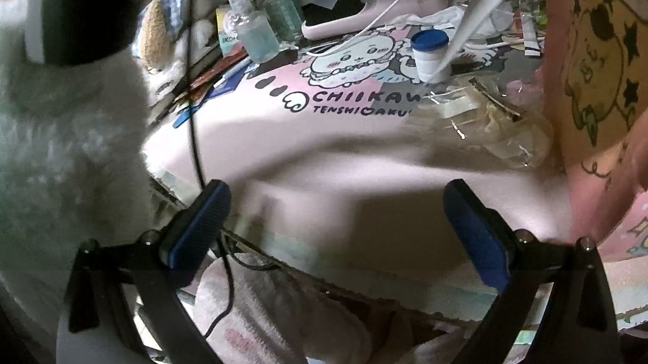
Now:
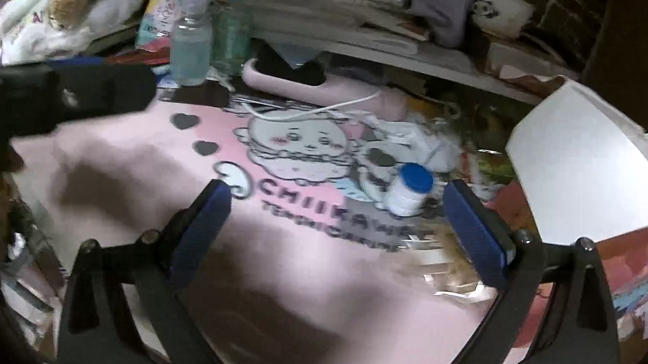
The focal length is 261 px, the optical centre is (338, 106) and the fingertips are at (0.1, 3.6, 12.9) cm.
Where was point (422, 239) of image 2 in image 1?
[443, 93]
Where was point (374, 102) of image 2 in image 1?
[410, 4]
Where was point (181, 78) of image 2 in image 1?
[259, 57]
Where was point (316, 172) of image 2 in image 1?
[361, 73]
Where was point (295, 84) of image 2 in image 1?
[341, 21]
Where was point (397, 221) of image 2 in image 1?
[431, 88]
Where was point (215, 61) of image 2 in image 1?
[286, 36]
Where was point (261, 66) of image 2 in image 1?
[311, 21]
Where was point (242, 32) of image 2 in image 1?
[292, 6]
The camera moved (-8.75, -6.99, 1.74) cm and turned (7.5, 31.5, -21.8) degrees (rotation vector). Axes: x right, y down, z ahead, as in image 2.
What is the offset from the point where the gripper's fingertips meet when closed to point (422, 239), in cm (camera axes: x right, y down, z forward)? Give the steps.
Match in image 1: (443, 93)
Lens distortion: significant, but it mostly cancels in the depth
Corrected for the turn = (443, 93) rotated by (-7.5, -31.5, 21.8) degrees = (288, 138)
Shift in x = 288 - 422 = -134 px
Pixels from centre = 288 - 338 = -50 px
Depth = (focal length · move right - pixels from centre · move ahead) / shift = (261 · (-8.75) - (-50) · 1.74) / (-134) = (-2283.75 - (-87)) / (-134) = -2196.75 / (-134) = 16.4 cm
Right of the camera ≈ 6.1 cm
Down from the camera ≈ 9.7 cm
From the fingertips = (right, down, depth) - fingertips = (6.1, 9.7, 16.4) - (0.1, 3.6, 12.9) = (6.0, 6.1, 3.5) cm
Would closing now pinch that exact spot? no
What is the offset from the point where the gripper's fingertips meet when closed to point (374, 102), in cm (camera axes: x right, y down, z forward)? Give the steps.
Match in image 1: (410, 4)
Lens distortion: too large to triangulate
Depth by eye ≈ 29.7 cm
Right of the camera = (x - centre x) · depth / focal length = (374 - 338) · 29.7 / 261 = 4.1 cm
Down from the camera = (y - centre y) · depth / focal length = (102 - 106) · 29.7 / 261 = -0.5 cm
From the fingertips = (right, down, depth) - fingertips = (4.1, -0.5, 29.7) - (0.1, 3.6, 12.9) = (4.0, -4.1, 16.8) cm
Would closing now pinch that exact spot? no
